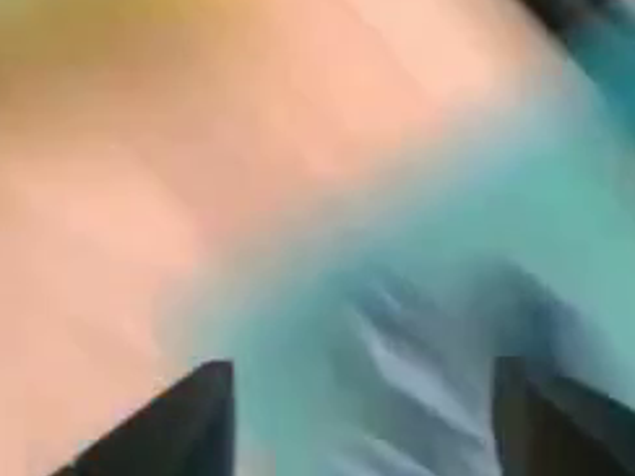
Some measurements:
[request] How far off is the spot at (454, 435) from whoever took this picture (meters)?
[reply] 0.261 meters
[request] Judging from the image, how far is the spot at (6, 66) from the spot at (196, 66) (meters)?
[reply] 0.064 meters
[request] Determine the distance from the spot at (305, 407) to the spot at (16, 388). Report lengths in meters.
[reply] 0.087 meters
[request] Give me the depth of the spot at (6, 66). Report lengths in meters.
[reply] 0.282 meters
[request] closer to camera: the spot at (305, 407) or the spot at (441, 123)?
[reply] the spot at (305, 407)
[request] Check if the spot at (251, 113) is closer to camera than the spot at (16, 388).
[reply] no
[request] Quick one: depth of the spot at (196, 66) (meters)?
[reply] 0.295 meters
